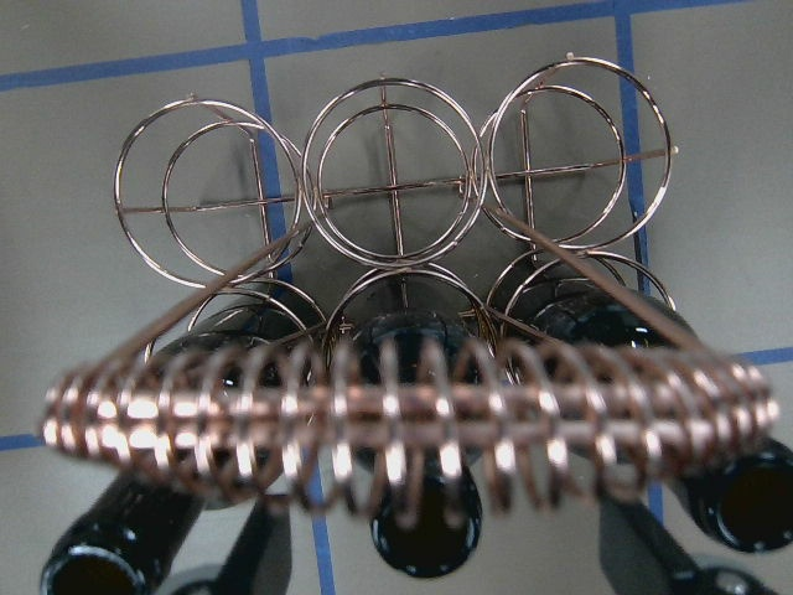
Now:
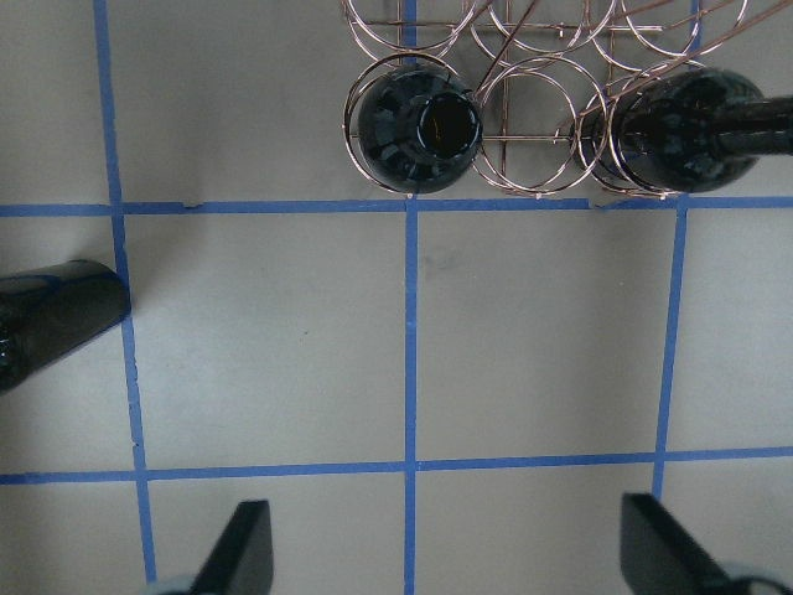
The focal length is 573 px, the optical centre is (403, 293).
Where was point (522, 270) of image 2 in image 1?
hidden
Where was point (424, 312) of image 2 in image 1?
[337, 534]
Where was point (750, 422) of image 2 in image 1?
out of view
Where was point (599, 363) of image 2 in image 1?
[567, 576]
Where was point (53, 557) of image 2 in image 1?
out of view
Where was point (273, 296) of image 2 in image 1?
hidden
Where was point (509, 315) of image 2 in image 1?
hidden
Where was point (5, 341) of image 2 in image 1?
out of view
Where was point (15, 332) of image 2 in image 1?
out of view
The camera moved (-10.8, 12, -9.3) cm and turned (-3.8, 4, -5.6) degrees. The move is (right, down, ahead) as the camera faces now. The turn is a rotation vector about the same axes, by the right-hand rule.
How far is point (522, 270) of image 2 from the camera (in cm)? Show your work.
Same point in image 1: hidden, so can't triangulate
Estimated depth ≈ 50.1 cm
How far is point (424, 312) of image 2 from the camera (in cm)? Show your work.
Same point in image 1: (337, 534)
Lens distortion: small
Corrected for the turn = (337, 534) rotated by (3.8, -4, 5.6) degrees = (277, 484)
Disparity in y = 484 - 312 = 172 px
Pixels from centre = 484 - 293 = 191 px
Depth = (focal length · move down - pixels from centre · move ahead) / disparity = (573 · 12 - 191 · (-9.3)) / 172 = (6876 - (-1776.3)) / 172 = 8652.3 / 172 = 50.3 cm
